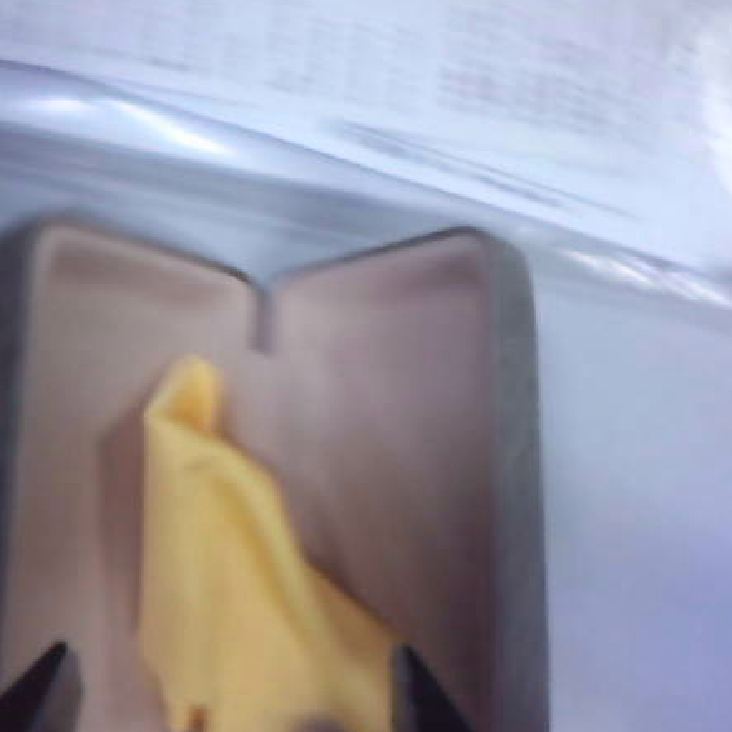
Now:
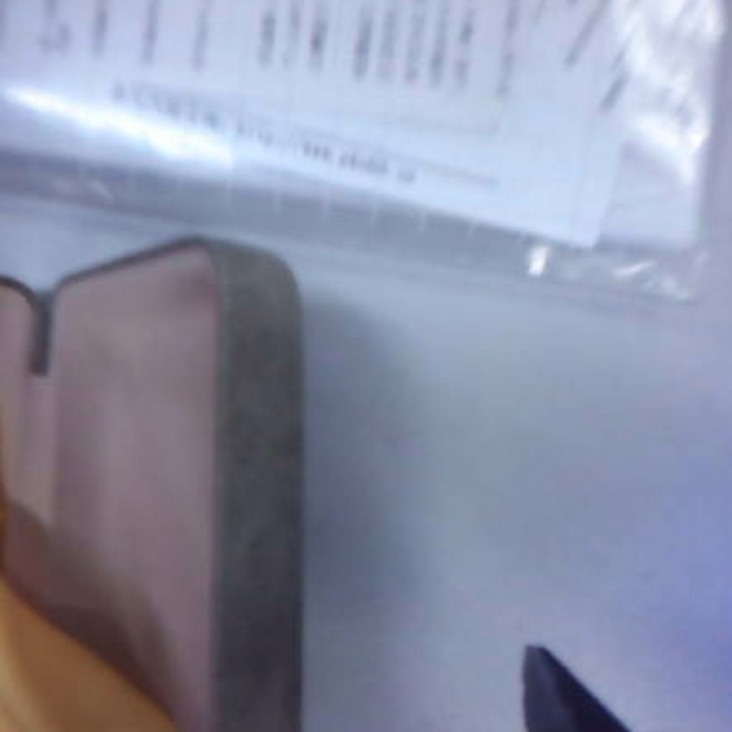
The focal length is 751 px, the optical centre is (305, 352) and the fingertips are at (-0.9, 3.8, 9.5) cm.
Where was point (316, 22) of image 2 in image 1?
[482, 77]
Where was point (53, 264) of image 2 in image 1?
[263, 264]
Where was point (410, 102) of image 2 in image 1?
[559, 145]
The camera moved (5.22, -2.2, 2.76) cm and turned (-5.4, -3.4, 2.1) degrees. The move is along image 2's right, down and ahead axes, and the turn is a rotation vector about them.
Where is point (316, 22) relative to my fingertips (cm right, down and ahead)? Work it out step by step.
Match in image 1: (482, 77)
Lens distortion: small
Without the rotation = (482, 77) rotated by (5.4, 3.4, -2.1) degrees = (526, -19)
Disparity in x = 526 − 316 = 210 px
Pixels from centre = 526 − 305 = 221 px
Depth = (focal length × move right − pixels from centre × move ahead) / disparity = (751 × 5.22 − 221 × 2.76) / 210 = (3920.22 − 609.96) / 210 = 3310.26 / 210 = 15.8 cm
Right of the camera = (x − centre x) × depth / focal length = (316 − 305) × 15.8 / 751 = 0.2 cm
Down from the camera = (y − centre y) × depth / focal length = (22 − 352) × 15.8 / 751 = -6.9 cm
From the fingertips = (right, down, depth) − fingertips = (0.2, -6.9, 15.8) − (-0.9, 3.8, 9.5) = (1.1, -10.7, 6.3) cm
If I closed now, would that point be between the fingertips? no
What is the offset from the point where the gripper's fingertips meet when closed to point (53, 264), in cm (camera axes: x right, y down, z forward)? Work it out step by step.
Match in image 1: (263, 264)
Lens distortion: small
Without the rotation = (263, 264) rotated by (5.4, 3.4, -2.1) degrees = (303, 192)
Disparity in x = 303 − 53 = 250 px
Pixels from centre = 303 − 305 = -2 px
Depth = (focal length × move right − pixels from centre × move ahead) / disparity = (751 × 5.22 − (-2) × 2.76) / 250 = (3920.22 − (-5.52)) / 250 = 3925.74 / 250 = 15.7 cm
Right of the camera = (x − centre x) × depth / focal length = (53 − 305) × 15.7 / 751 = -5.3 cm
Down from the camera = (y − centre y) × depth / focal length = (264 − 352) × 15.7 / 751 = -1.8 cm
From the fingertips = (right, down, depth) − fingertips = (-5.3, -1.8, 15.7) − (-0.9, 3.8, 9.5) = (-4.4, -5.6, 6.2) cm
If I closed now, would that point be between the fingertips? no
